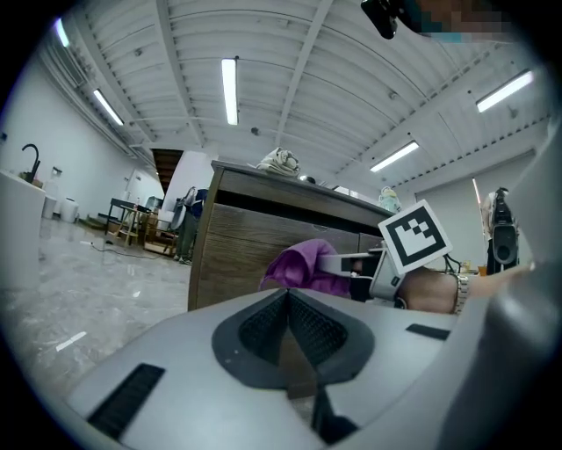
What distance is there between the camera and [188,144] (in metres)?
2.694

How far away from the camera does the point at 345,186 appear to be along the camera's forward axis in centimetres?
356.1

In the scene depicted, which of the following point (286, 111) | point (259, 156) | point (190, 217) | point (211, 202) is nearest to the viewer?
point (211, 202)

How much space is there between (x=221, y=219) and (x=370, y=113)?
8.917ft

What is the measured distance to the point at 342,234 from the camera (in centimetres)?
32.0

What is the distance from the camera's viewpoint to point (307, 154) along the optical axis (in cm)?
296.3

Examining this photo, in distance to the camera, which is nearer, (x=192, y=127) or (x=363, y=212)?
(x=363, y=212)

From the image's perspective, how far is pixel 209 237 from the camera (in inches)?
9.53

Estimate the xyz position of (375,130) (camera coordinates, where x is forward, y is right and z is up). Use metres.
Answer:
(1.843, 1.691, 1.727)

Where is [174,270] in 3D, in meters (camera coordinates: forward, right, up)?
(1.474, -1.487, -0.625)

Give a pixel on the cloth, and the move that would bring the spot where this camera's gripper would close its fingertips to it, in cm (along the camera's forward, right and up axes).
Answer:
(302, 267), offset (8.6, 2.2, -1.2)

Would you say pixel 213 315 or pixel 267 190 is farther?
pixel 267 190

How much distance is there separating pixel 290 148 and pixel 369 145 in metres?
1.735

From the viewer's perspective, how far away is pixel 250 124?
7.463ft

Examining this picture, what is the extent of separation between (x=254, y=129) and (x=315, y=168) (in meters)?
1.924

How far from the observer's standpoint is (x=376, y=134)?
6.330 ft

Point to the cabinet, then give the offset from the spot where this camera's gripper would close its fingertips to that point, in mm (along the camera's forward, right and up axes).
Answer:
(236, 243), offset (145, -100, 17)

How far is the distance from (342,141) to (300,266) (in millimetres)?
3030

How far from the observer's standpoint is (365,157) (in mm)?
2524
